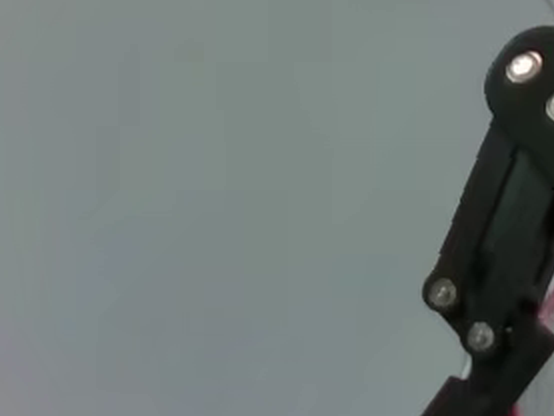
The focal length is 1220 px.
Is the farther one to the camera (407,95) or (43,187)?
(407,95)

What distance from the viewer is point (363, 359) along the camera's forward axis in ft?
1.831

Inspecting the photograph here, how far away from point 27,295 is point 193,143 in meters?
0.103

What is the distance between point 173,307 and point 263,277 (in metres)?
0.054

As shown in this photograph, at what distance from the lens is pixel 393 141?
0.591 meters

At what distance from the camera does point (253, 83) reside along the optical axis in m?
0.520

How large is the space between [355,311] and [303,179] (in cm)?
6.7

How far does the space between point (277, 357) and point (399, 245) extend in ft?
0.337

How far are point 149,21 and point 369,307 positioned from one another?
0.577 feet

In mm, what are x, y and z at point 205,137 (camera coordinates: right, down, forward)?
(-29, -29, 495)

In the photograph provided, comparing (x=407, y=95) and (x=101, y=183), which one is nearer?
(x=101, y=183)

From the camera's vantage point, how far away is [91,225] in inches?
17.53

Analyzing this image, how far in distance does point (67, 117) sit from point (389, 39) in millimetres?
209

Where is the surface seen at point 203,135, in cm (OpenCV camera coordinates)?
(-3.0, -3.0, 49.4)

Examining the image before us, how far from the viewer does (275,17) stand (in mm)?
534

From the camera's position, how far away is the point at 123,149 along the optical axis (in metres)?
0.460

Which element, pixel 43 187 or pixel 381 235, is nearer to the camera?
pixel 43 187

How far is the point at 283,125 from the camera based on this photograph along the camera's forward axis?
1.746 feet

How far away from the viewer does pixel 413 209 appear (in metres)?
0.598

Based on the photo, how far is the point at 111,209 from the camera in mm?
453

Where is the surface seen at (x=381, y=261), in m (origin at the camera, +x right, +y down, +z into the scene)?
(0.048, 0.025, 0.575)
